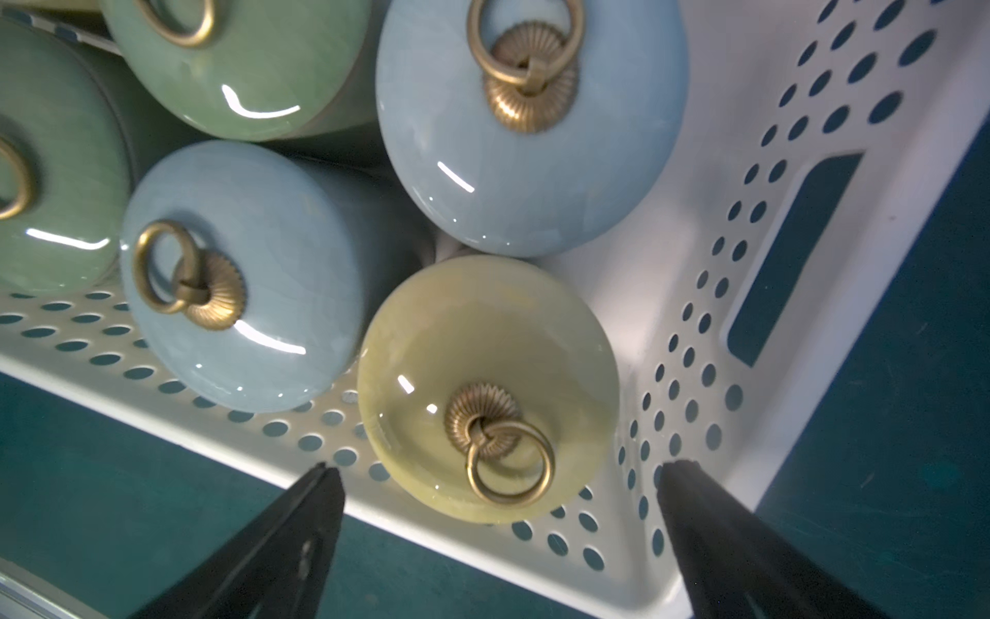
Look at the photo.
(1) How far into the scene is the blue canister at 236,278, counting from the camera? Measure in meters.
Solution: 0.094 meters
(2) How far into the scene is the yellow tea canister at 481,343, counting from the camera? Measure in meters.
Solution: 0.096 meters
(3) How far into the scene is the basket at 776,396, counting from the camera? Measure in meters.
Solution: 0.112 meters
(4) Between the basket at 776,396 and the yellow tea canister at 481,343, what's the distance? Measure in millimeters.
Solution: 98 millimeters
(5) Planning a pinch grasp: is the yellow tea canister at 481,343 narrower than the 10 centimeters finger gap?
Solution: yep
